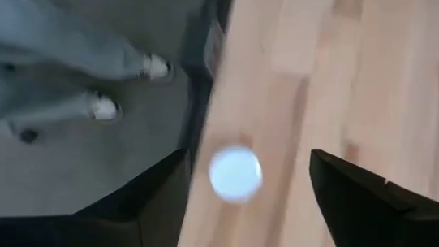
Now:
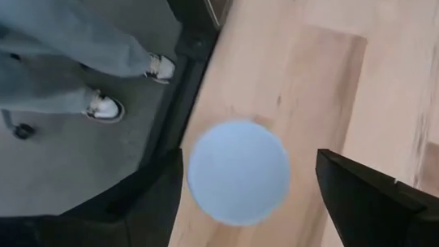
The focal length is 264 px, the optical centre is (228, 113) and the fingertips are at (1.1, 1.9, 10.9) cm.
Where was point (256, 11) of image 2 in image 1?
[240, 61]
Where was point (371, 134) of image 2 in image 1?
[313, 141]
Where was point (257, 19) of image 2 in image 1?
[241, 66]
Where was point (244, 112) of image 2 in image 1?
[235, 130]
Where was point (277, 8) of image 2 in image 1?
[253, 58]
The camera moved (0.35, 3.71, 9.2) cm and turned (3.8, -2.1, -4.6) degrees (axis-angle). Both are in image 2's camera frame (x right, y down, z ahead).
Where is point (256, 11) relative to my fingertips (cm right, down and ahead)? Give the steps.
Same point in image 1: (240, 61)
Lens distortion: small
Corrected for the turn = (240, 61) rotated by (-3.8, 2.1, 4.6) degrees = (253, 80)
Shift in y = 80 - 11 = 69 px
Pixels from centre = 80 - 113 = -33 px
Depth = (focal length * move down - pixels from centre * move ahead) / shift = (264 * 3.71 - (-33) * 9.2) / 69 = (979.44 - (-303.6)) / 69 = 1283.04 / 69 = 18.6 cm
Right of the camera = (x - centre x) * depth / focal length = (256 - 228) * 18.6 / 264 = 2.0 cm
Down from the camera = (y - centre y) * depth / focal length = (11 - 113) * 18.6 / 264 = -7.2 cm
Offset = (right, down, depth) - fingertips = (2.0, -7.2, 18.6) - (1.1, 1.9, 10.9) = (0.9, -9.1, 7.7) cm
Between the fingers? no
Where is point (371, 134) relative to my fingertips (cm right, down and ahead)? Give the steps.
Same point in image 1: (313, 141)
Lens distortion: small
Corrected for the turn = (313, 141) rotated by (-3.8, 2.1, 4.6) degrees = (321, 167)
Shift in x = 321 - 371 = -50 px
Pixels from centre = 321 - 228 = 93 px
Depth = (focal length * move right - pixels from centre * move ahead) / shift = (264 * 0.35 - 93 * 9.2) / (-50) = (92.4 - 855.6) / (-50) = -763.2 / (-50) = 15.3 cm
Right of the camera = (x - centre x) * depth / focal length = (371 - 228) * 15.3 / 264 = 8.3 cm
Down from the camera = (y - centre y) * depth / focal length = (134 - 113) * 15.3 / 264 = 1.2 cm
Offset = (right, down, depth) - fingertips = (8.3, 1.2, 15.3) - (1.1, 1.9, 10.9) = (7.2, -0.7, 4.4) cm
Between the fingers? no
